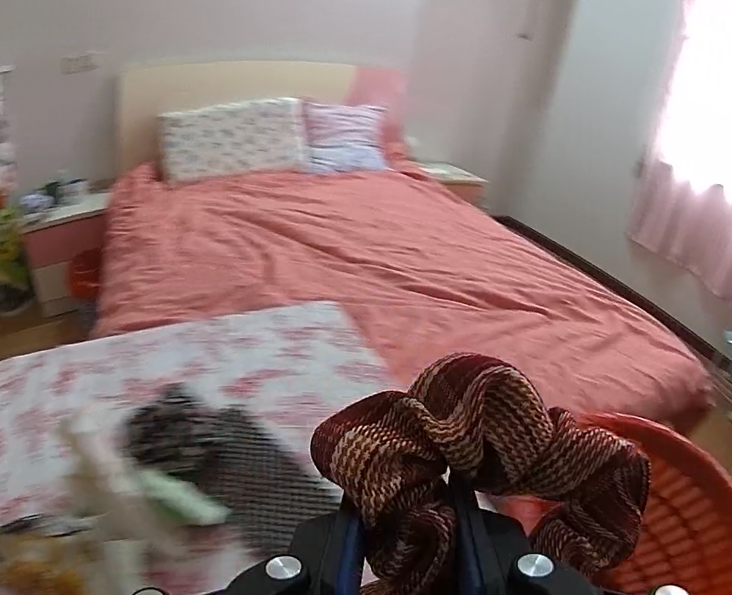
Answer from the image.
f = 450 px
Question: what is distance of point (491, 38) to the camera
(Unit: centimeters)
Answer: Close to 252.2 centimeters.

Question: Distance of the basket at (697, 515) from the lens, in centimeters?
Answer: I'd say 35.4 centimeters.

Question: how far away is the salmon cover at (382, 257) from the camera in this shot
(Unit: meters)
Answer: The salmon cover at (382, 257) sits about 1.343 meters away.

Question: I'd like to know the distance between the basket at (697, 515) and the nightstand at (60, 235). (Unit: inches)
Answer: I get 85.2 inches.

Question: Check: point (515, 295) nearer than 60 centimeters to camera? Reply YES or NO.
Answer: NO

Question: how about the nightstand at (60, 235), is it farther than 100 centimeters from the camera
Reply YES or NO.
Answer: YES

